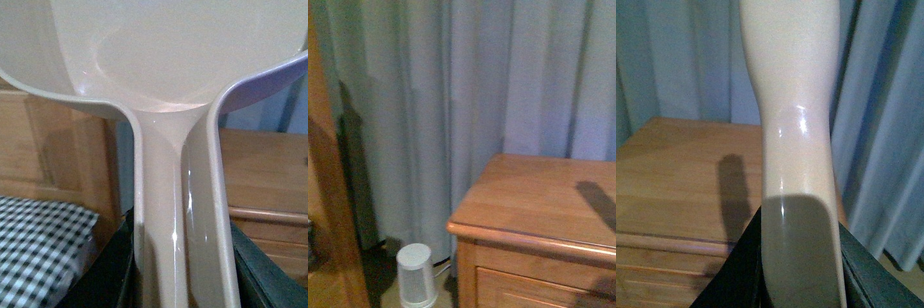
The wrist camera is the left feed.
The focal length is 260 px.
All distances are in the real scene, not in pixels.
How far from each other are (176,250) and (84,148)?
0.420 meters

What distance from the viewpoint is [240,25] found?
0.572 ft

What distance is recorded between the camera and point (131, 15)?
7.70 inches

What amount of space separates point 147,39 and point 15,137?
0.411 m

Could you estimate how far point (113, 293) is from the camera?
6.2cm

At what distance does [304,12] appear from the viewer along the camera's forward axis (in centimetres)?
16.4

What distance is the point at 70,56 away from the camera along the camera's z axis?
0.204 metres

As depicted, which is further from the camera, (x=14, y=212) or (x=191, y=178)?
(x=14, y=212)

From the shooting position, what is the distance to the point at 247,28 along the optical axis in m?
0.173

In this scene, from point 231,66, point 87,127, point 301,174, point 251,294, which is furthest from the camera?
point 301,174

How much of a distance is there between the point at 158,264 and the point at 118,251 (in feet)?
0.047

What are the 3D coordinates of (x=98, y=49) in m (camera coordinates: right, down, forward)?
(-0.042, -0.080, 0.200)

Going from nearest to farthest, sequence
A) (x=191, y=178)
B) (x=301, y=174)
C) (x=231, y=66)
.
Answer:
(x=191, y=178)
(x=231, y=66)
(x=301, y=174)

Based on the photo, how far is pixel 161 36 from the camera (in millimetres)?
188

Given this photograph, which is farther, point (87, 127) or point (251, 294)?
point (87, 127)

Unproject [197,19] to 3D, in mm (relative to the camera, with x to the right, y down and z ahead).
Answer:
(30, -93, 182)

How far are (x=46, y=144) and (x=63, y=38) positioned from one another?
32.4 cm

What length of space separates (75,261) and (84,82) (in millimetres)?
328

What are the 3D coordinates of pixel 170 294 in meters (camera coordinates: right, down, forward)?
(0.005, 0.042, 0.078)

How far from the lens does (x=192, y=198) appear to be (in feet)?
0.300

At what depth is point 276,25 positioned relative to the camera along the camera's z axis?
16.8 cm

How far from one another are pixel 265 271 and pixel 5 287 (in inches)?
16.14

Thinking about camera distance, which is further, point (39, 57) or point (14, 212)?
point (14, 212)
